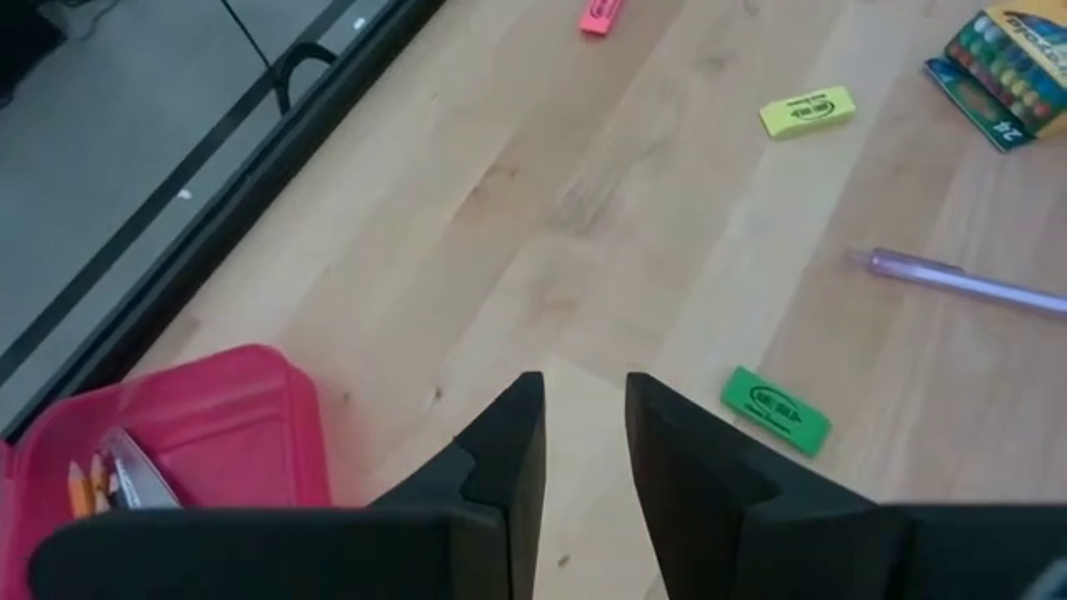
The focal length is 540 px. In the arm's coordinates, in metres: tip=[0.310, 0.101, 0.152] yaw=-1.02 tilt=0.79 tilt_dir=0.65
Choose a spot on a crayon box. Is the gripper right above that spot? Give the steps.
Crayon box: pixel (1009, 69)
Spot straight below the gripper: (594, 486)
Gap right in the image ≈ 0.232 m
Gap up in the image ≈ 0.205 m
Image right, in the arm's axes = (cos(yaw), sin(yaw)) = (cos(-1.02), sin(-1.02)) = (0.523, -0.852)
Image up, in the arm's axes = (-sin(yaw), cos(yaw)) = (0.852, 0.523)
Move = gap right × image right + gap up × image up = 0.232 × (0.523, -0.852) + 0.205 × (0.852, 0.523) = (0.296, -0.090) m
Goal = tip + move = (0.310, 0.101) + (0.296, -0.090) = (0.606, 0.011) m
Length of the move = √(0.296² + (-0.090)²) = 0.309 m
Lined up (within 0.02 m)? 0.309 ≥ 0.02, so no
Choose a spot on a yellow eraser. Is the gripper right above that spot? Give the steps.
Yellow eraser: pixel (809, 110)
Spot straight below the gripper: (594, 486)
Gap right in the image ≈ 0.134 m
Gap up in the image ≈ 0.203 m
Image right, in the arm's axes = (cos(yaw), sin(yaw)) = (cos(-1.02), sin(-1.02)) = (0.523, -0.852)
Image up, in the arm's axes = (-sin(yaw), cos(yaw)) = (0.852, 0.523)
Move = gap right × image right + gap up × image up = 0.134 × (0.523, -0.852) + 0.203 × (0.852, 0.523) = (0.243, -0.008) m
Goal = tip + move = (0.310, 0.101) + (0.243, -0.008) = (0.553, 0.093) m
Length of the move = √(0.243² + (-0.008)²) = 0.243 m
Lined up (within 0.02 m)? 0.243 ≥ 0.02, so no
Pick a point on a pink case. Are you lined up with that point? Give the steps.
Pink case: pixel (185, 435)
Spot straight below the gripper: (594, 486)
Gap right in the image ≈ -0.217 m
Gap up in the image ≈ 0.029 m
Image right, in the arm's axes = (cos(yaw), sin(yaw)) = (cos(-1.02), sin(-1.02)) = (0.523, -0.852)
Image up, in the arm's axes = (-sin(yaw), cos(yaw)) = (0.852, 0.523)
Move = gap right × image right + gap up × image up = -0.217 × (0.523, -0.852) + 0.029 × (0.852, 0.523) = (-0.089, 0.200) m
Goal = tip + move = (0.310, 0.101) + (-0.089, 0.200) = (0.221, 0.301) m
Length of the move = √((-0.089)² + 0.200²) = 0.219 m
Lined up (within 0.02 m)? 0.219 ≥ 0.02, so no
